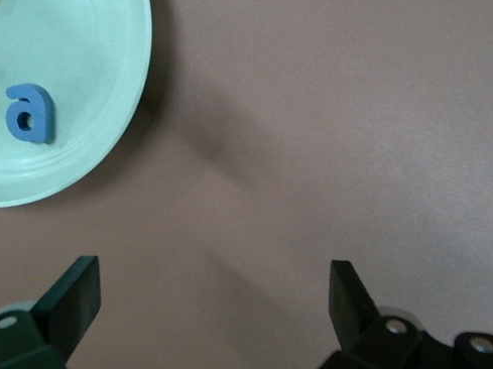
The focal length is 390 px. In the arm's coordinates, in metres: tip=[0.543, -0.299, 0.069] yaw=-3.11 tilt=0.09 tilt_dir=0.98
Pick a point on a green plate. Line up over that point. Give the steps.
Green plate: pixel (131, 15)
Spot straight below the gripper: (229, 213)
Error right in the image ≈ -0.050 m
Error up in the image ≈ 0.117 m
Image right, in the arm's axes = (cos(yaw), sin(yaw)) = (cos(-3.11), sin(-3.11)) = (-1.000, -0.032)
Image up, in the arm's axes = (-sin(yaw), cos(yaw)) = (0.032, -1.000)
Move = error right × image right + error up × image up = -0.050 × (-1.000, -0.032) + 0.117 × (0.032, -1.000) = (0.054, -0.115) m
Goal = tip + move = (0.543, -0.299) + (0.054, -0.115) = (0.597, -0.414) m
Distance to move = √(0.054² + (-0.115)²) = 0.127 m
Lined up before moving (within 0.02 m)? 0.127 ≥ 0.02, so no
